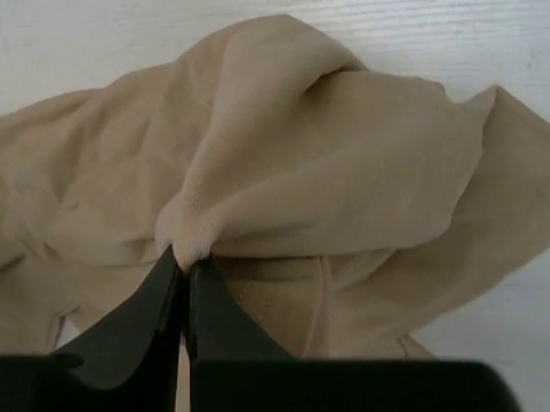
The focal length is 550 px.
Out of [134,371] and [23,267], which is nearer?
[134,371]

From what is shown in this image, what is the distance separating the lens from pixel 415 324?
357 mm

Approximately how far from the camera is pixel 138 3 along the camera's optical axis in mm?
392

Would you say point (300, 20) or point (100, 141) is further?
point (100, 141)

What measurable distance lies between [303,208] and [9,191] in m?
0.341

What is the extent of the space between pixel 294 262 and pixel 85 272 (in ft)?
1.018

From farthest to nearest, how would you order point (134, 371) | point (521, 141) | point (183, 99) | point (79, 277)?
1. point (79, 277)
2. point (183, 99)
3. point (521, 141)
4. point (134, 371)

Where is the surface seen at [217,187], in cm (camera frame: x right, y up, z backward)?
(-1.7, 0.5, -15.7)

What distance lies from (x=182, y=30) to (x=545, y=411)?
33.7cm

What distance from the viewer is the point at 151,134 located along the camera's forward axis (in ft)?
1.266

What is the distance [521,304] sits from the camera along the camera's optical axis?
34.3 cm

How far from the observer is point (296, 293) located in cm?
16.5

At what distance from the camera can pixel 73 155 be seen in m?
0.411

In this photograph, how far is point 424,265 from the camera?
0.350 m

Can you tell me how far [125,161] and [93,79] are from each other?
73 millimetres

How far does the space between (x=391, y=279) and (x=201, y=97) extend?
6.77 inches

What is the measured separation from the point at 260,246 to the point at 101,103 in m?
0.285

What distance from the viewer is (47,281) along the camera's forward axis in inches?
17.89

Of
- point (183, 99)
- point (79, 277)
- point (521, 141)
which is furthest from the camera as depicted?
point (79, 277)

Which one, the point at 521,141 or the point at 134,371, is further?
the point at 521,141

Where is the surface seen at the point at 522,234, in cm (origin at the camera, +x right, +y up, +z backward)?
(14.2, -1.6, -33.4)

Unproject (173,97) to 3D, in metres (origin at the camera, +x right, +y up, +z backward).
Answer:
(-0.071, 0.075, -0.378)

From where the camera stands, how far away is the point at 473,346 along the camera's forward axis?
355mm
